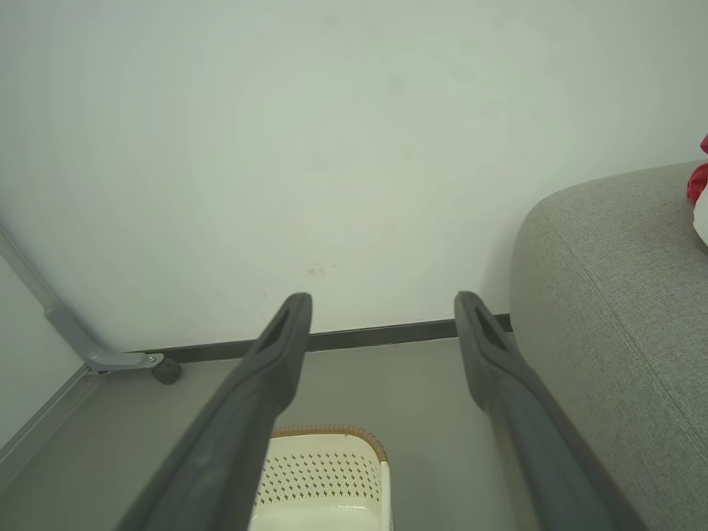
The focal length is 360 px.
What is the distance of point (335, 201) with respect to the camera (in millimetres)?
640

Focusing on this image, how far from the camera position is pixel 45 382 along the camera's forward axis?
821 millimetres

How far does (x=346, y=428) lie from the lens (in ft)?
1.498

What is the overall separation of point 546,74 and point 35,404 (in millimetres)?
1130

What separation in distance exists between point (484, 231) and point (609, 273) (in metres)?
0.316

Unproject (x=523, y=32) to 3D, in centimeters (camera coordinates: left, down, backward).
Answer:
(-21.8, -30.3, -45.9)

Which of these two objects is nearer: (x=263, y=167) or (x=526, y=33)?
(x=526, y=33)

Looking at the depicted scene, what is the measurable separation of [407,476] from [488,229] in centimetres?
42.4

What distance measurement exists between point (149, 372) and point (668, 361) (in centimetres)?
103.3

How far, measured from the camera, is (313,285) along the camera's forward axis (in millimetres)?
740

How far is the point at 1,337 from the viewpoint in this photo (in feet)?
2.509

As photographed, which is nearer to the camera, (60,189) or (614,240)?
(614,240)

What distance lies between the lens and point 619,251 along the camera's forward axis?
0.317 m

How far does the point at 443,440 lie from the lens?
556 mm

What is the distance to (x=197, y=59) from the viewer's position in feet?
1.861

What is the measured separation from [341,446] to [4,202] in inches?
32.28

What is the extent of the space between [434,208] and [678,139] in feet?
1.205

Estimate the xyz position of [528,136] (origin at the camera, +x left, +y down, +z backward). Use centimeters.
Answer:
(-25.8, -19.2, -52.2)

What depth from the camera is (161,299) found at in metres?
0.835

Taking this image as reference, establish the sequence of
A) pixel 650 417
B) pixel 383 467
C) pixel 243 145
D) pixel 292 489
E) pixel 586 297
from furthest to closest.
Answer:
pixel 243 145 → pixel 292 489 → pixel 383 467 → pixel 586 297 → pixel 650 417

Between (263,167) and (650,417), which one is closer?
(650,417)

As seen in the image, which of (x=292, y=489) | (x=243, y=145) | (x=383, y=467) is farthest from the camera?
(x=243, y=145)

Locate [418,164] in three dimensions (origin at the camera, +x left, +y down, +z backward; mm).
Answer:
(-104, -161, -579)
